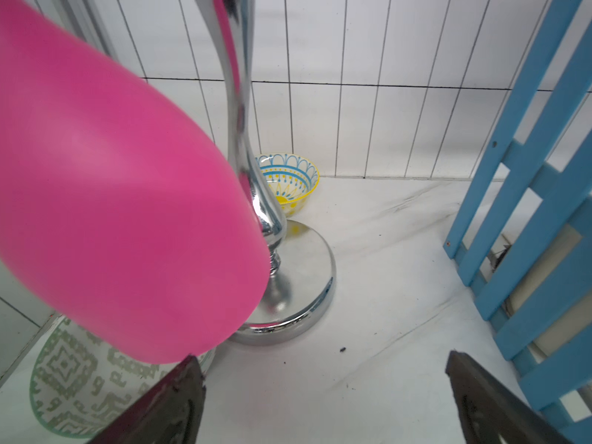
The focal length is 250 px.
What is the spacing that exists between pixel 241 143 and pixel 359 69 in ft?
0.793

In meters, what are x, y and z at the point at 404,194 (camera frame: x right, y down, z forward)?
(0.174, -0.041, 0.379)

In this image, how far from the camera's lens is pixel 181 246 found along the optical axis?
0.089 m

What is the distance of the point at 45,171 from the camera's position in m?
0.067

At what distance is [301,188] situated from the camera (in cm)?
37.0

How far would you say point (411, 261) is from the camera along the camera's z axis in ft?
0.940

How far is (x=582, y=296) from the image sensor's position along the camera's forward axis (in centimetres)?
14.4

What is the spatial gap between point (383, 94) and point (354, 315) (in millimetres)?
287

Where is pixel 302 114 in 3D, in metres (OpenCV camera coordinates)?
(0.013, -0.147, 0.364)

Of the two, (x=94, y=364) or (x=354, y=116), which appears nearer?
(x=94, y=364)

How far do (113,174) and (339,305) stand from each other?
8.80 inches

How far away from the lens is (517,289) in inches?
7.93

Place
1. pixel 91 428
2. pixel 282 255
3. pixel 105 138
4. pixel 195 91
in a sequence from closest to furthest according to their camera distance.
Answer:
pixel 105 138 → pixel 91 428 → pixel 282 255 → pixel 195 91

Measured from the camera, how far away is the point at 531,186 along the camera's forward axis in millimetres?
178

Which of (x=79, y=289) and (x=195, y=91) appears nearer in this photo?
(x=79, y=289)

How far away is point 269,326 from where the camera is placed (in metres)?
0.223

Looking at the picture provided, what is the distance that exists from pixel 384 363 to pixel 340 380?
0.041m

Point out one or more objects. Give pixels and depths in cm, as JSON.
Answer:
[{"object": "chrome stand", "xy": [287, 292], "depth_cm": 24.4}, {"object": "pink goblet", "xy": [99, 192], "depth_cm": 7.3}, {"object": "marble table", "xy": [376, 269], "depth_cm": 28.2}]
